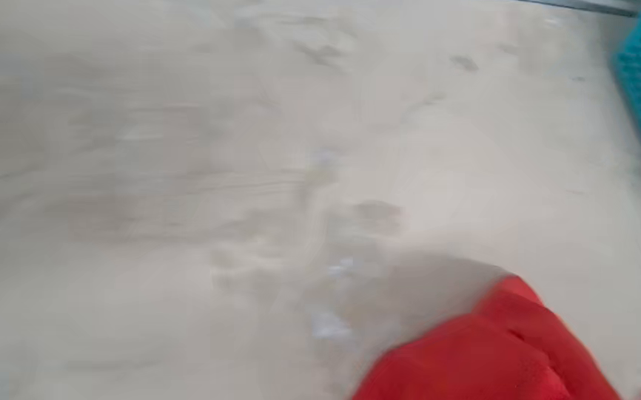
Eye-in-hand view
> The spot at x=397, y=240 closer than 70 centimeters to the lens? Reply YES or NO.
YES
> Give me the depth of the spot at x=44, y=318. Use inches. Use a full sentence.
Relative to the camera, the spot at x=44, y=318 sits at a depth of 9.3 inches.
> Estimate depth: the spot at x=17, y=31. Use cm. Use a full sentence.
The z-distance from the camera to the spot at x=17, y=31 is 28.3 centimeters.
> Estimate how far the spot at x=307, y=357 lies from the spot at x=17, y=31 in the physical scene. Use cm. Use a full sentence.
The vector from the spot at x=17, y=31 to the spot at x=307, y=357 has a length of 22.1 centimeters.
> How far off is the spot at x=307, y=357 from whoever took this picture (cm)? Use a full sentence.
Looking through the camera, the spot at x=307, y=357 is about 26.9 centimeters away.
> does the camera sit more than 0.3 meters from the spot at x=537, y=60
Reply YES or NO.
YES
